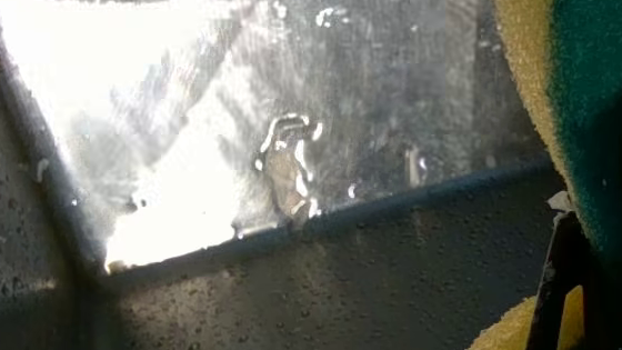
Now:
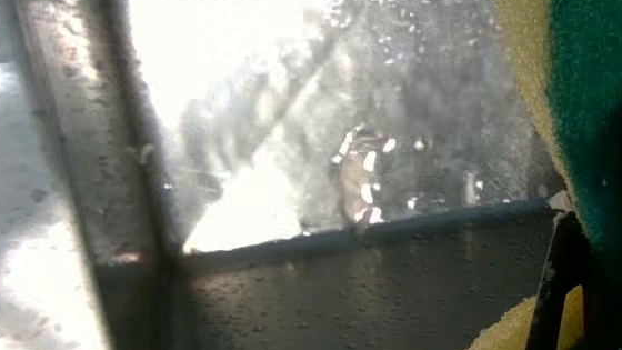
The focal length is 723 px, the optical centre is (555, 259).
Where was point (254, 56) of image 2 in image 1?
[152, 49]
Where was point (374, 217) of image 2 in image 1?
[312, 209]
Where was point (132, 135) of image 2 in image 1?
[21, 150]
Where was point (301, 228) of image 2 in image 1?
[233, 231]
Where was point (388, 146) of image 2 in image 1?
[317, 131]
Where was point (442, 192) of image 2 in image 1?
[383, 175]
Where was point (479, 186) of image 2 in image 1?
[422, 163]
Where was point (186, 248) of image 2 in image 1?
[106, 266]
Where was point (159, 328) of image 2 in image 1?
out of view
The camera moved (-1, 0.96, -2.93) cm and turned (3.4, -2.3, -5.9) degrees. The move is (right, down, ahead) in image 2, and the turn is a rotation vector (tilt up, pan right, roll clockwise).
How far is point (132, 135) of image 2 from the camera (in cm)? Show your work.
In image 1: (21, 150)
Lens distortion: too large to triangulate
Depth ≈ 39.9 cm
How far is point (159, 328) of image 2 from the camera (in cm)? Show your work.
In image 1: out of view, so can't triangulate
Depth ≈ 37.0 cm
